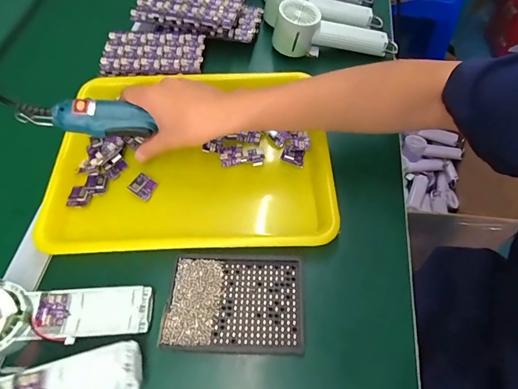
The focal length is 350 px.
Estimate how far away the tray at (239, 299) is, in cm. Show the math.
Endpoints: (163, 312), (303, 312)
Real span ≈ 14.2 cm
Span in pixels = 303 − 163 = 140 px
Depth = focal length × real span ÷ span in pixels = 350 × 14.2 ÷ 140 = 35.5 cm
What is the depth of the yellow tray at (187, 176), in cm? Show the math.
Endpoints: (36, 218), (339, 208)
Real span ≈ 39.5 cm
Span in pixels = √((339 − 36)² + (218 − 208)²) = 303 px
Depth = focal length × real span ÷ span in pixels = 350 × 39.5 ÷ 303 = 45.6 cm
